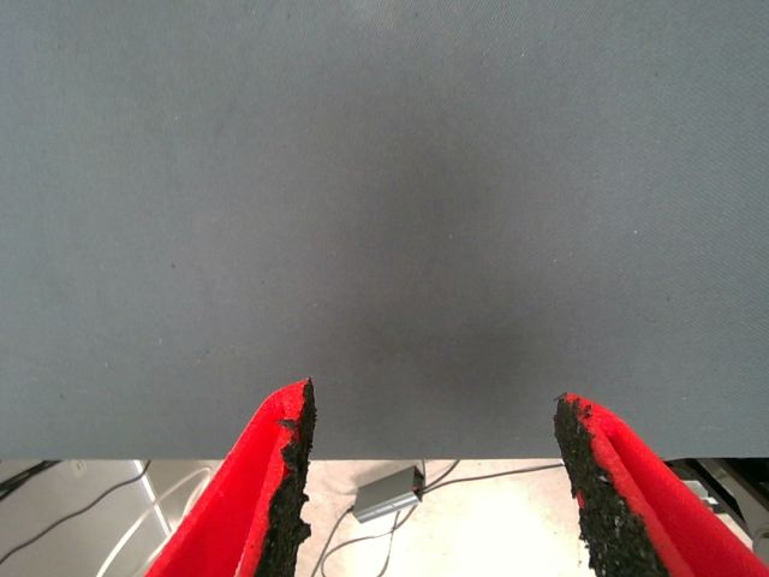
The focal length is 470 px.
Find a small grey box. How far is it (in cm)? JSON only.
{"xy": [397, 492], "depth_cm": 143.2}
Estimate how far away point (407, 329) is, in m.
0.201
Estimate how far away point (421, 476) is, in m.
1.492
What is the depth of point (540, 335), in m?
0.195
